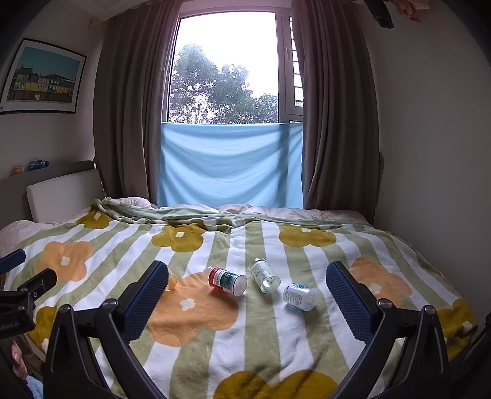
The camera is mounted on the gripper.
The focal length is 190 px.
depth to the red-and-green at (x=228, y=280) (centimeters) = 47.1
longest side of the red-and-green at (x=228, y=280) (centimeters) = 11.0
